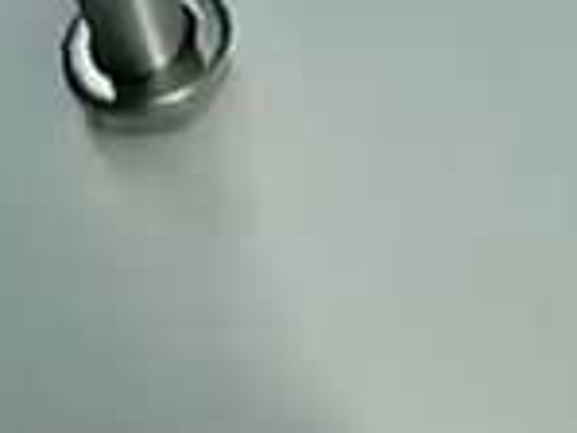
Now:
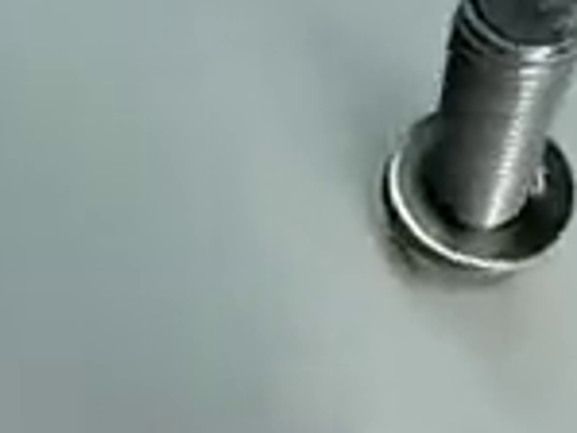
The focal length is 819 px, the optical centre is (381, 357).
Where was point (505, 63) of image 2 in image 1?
out of view
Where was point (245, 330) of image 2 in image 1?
out of view
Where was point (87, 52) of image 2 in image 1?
out of view
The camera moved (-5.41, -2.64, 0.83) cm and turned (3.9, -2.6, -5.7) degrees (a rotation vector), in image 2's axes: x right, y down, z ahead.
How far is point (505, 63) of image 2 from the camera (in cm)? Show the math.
Same point in image 1: out of view, so can't triangulate
Estimated depth ≈ 11.2 cm
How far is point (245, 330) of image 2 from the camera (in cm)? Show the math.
Same point in image 1: out of view, so can't triangulate
Estimated depth ≈ 16.3 cm
